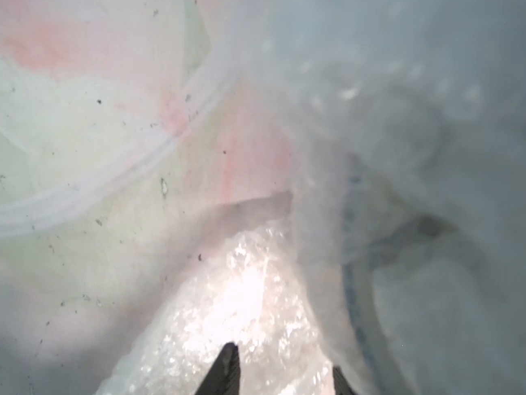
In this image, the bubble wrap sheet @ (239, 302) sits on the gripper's left.
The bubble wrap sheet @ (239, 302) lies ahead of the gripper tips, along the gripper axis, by 1.4 inches.
